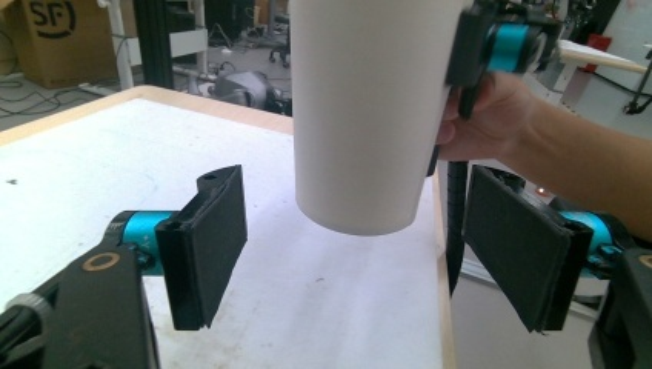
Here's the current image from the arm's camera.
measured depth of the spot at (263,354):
23 centimetres
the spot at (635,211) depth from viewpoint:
27 centimetres
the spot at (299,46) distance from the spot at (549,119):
23 centimetres
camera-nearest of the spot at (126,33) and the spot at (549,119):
the spot at (549,119)
